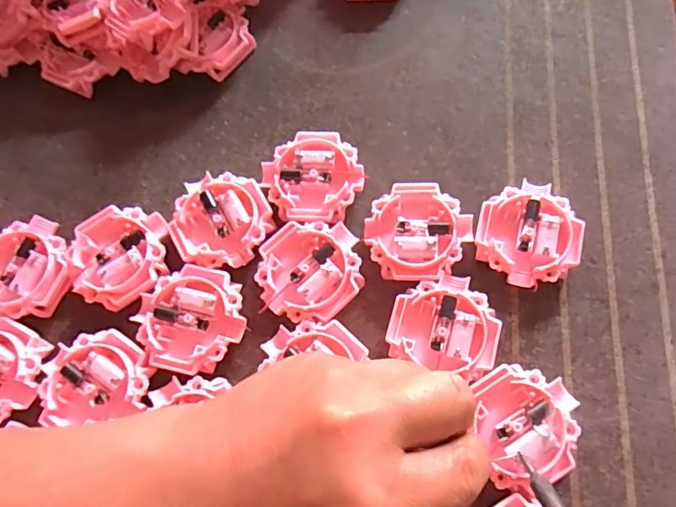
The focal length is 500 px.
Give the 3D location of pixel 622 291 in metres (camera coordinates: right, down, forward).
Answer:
(0.147, 0.020, 0.247)

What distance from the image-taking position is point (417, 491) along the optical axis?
156 millimetres

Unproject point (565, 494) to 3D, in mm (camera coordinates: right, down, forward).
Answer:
(105, 111, 225)

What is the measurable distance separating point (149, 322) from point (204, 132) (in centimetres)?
11.8

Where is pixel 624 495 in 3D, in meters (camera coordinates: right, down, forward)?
(0.131, 0.110, 0.220)

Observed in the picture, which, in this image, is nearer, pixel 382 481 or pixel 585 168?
pixel 382 481

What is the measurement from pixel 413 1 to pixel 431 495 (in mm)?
290

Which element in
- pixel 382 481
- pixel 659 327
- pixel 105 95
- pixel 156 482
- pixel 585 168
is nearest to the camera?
pixel 382 481

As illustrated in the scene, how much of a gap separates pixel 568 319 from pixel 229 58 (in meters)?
0.247

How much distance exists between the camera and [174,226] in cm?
28.1

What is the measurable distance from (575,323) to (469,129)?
4.87 inches

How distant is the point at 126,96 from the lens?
328 millimetres

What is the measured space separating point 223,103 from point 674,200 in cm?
26.7

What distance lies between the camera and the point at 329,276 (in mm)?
257

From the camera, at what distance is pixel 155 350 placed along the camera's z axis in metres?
0.261

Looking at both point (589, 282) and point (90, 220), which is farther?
point (90, 220)

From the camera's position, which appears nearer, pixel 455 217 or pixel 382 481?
pixel 382 481

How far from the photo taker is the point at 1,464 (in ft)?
0.600

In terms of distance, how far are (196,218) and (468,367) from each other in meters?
0.162

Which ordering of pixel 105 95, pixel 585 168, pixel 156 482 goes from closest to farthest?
pixel 156 482, pixel 585 168, pixel 105 95

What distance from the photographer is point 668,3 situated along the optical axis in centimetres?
29.5

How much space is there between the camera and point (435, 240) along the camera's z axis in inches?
10.03

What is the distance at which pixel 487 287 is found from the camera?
0.846 feet
